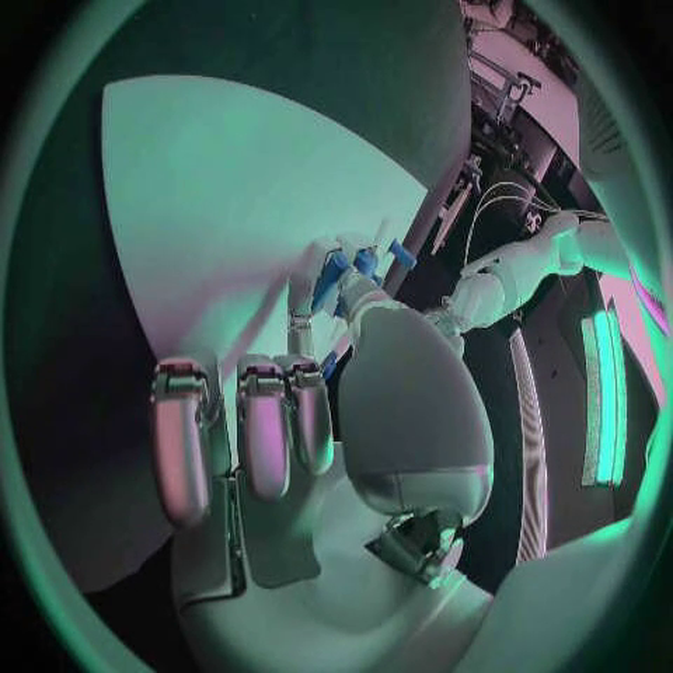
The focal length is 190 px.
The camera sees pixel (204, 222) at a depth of 6.3 cm.
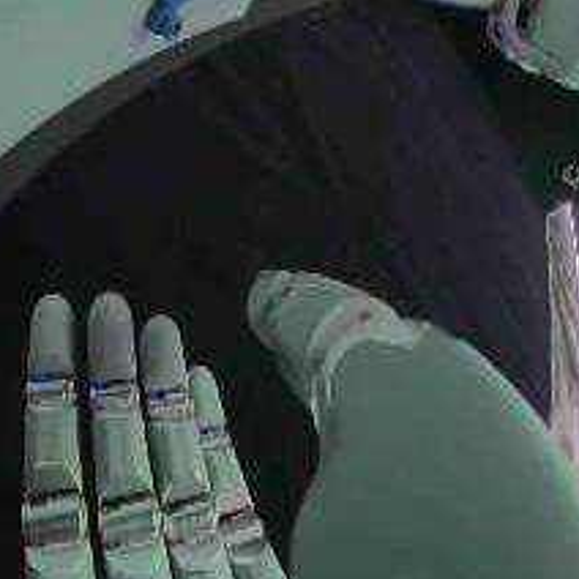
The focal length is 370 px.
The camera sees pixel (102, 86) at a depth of 25.5 cm.
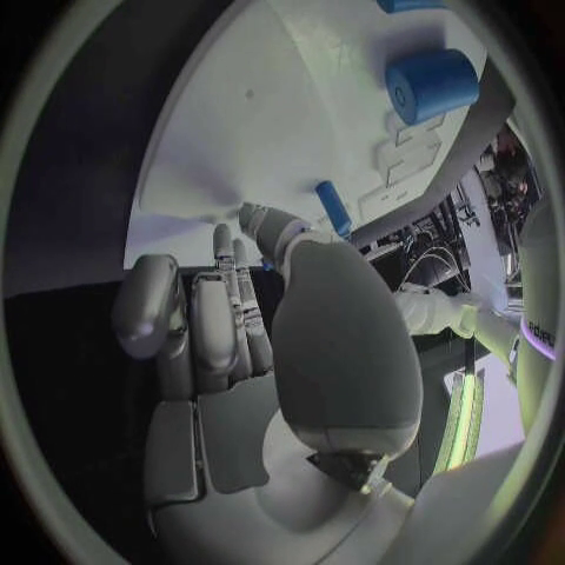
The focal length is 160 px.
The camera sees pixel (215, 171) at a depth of 9.4 cm.
